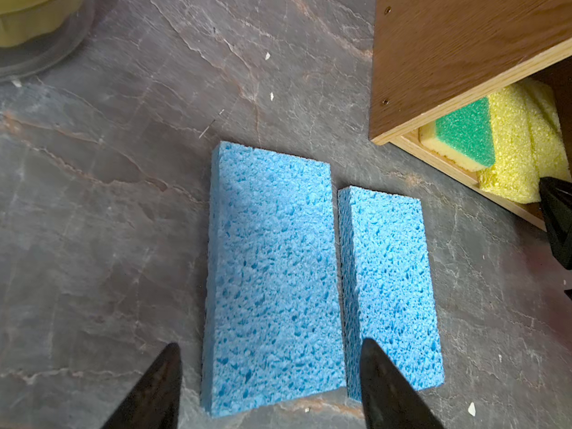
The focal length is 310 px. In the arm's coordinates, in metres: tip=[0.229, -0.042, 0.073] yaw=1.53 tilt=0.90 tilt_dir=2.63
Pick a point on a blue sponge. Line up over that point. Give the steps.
Blue sponge: at (272, 357)
Spot straight below the gripper: (204, 335)
Gap right in the picture ≈ 0.034 m
Gap up in the picture ≈ -0.012 m
Picture right, in the arm's axes = (cos(yaw), sin(yaw)) = (cos(1.53), sin(1.53)) = (0.041, 0.999)
Picture up, in the arm's axes = (-sin(yaw), cos(yaw)) = (-0.999, 0.041)
Move = gap right · picture right + gap up · picture up = 0.034 · (0.041, 0.999) + (-0.012) · (-0.999, 0.041) = (0.013, 0.033) m
Goal = tip + move = (0.229, -0.042) + (0.013, 0.033) = (0.242, -0.009) m
Length of the move = √(0.013² + 0.033²) = 0.035 m
Lined up to begin with (within 0.02 m)? 0.035 ≥ 0.02, so no
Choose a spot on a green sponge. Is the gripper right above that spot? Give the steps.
Green sponge: at (455, 135)
Spot straight below the gripper: (204, 335)
Gap right in the picture ≈ 0.185 m
Gap up in the picture ≈ 0.123 m
Picture right, in the arm's axes = (cos(yaw), sin(yaw)) = (cos(1.53), sin(1.53)) = (0.041, 0.999)
Picture up, in the arm's axes = (-sin(yaw), cos(yaw)) = (-0.999, 0.041)
Move = gap right · picture right + gap up · picture up = 0.185 · (0.041, 0.999) + 0.123 · (-0.999, 0.041) = (-0.115, 0.190) m
Goal = tip + move = (0.229, -0.042) + (-0.115, 0.190) = (0.114, 0.148) m
Length of the move = √((-0.115)² + 0.190²) = 0.222 m
Lined up (within 0.02 m)? 0.222 ≥ 0.02, so no
